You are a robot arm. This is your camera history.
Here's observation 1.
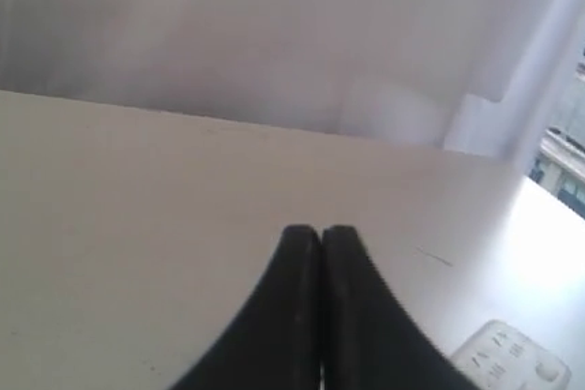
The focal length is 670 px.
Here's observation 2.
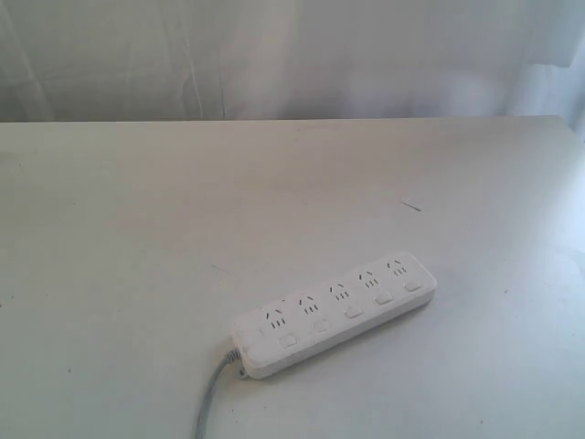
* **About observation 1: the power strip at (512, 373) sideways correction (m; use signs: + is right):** 0.129
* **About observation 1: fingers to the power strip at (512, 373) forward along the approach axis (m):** 0.250
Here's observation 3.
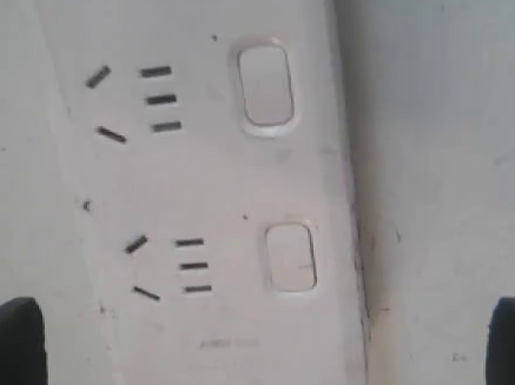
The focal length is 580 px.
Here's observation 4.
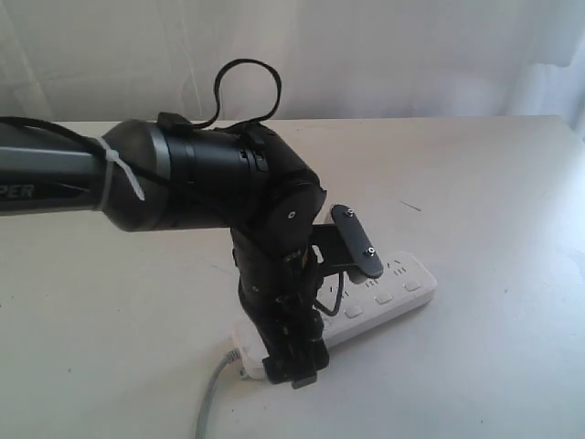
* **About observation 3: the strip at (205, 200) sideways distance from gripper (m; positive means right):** -0.015
